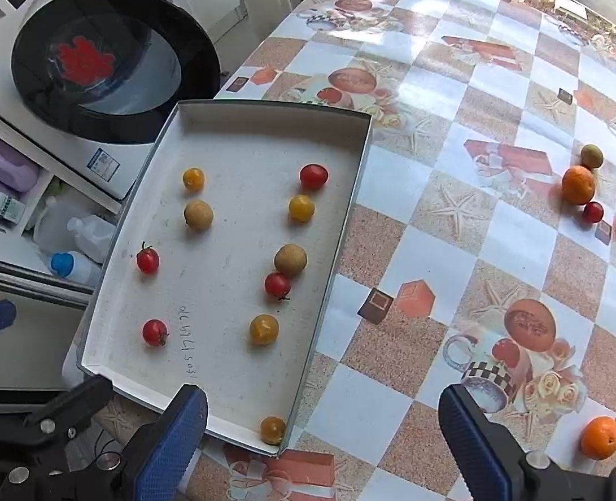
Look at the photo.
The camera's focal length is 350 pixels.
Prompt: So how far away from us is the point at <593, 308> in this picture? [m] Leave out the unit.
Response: 0.233

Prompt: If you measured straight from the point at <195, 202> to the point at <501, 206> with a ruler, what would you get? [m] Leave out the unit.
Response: 0.277

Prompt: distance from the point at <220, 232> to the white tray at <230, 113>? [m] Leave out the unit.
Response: 0.130

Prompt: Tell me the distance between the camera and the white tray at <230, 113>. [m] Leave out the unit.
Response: 0.338

